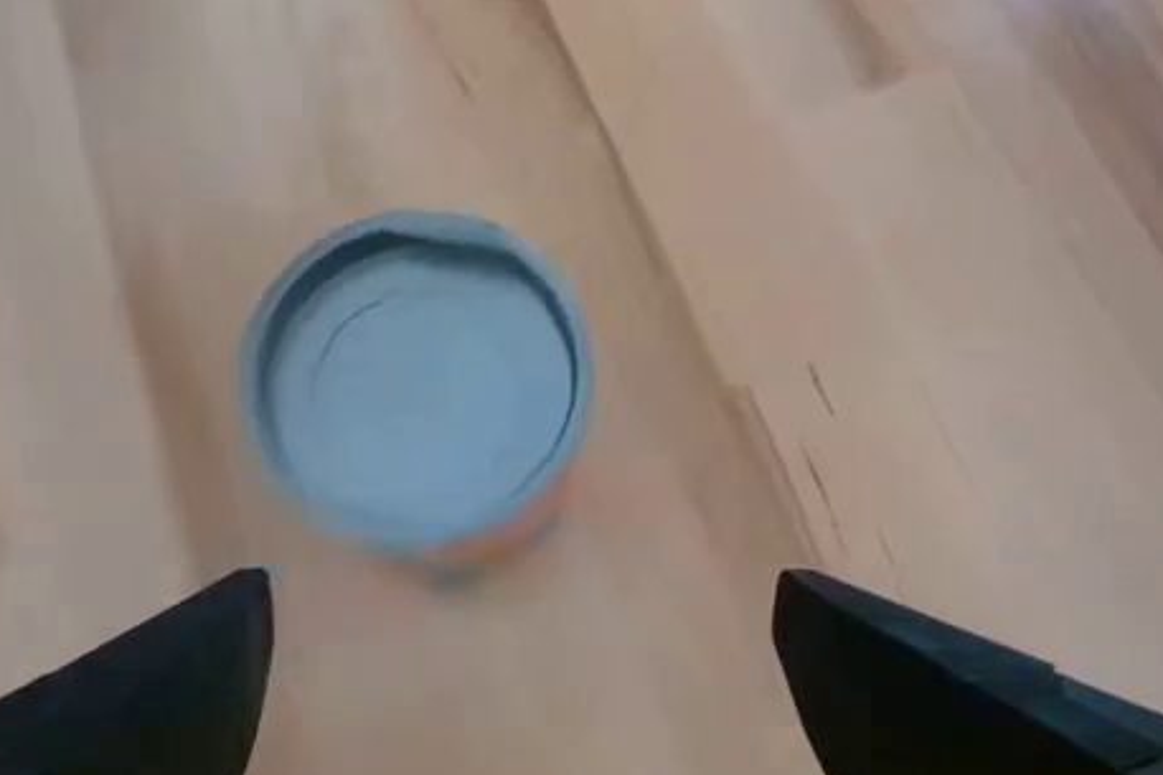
Can the hand, opened 0.04 metres, get around the can @ [417, 397]? (Y/N) -> N.
Estimate the camera's range to the can @ [417, 397]. -> Roughly 0.148 metres from the viewpoint.
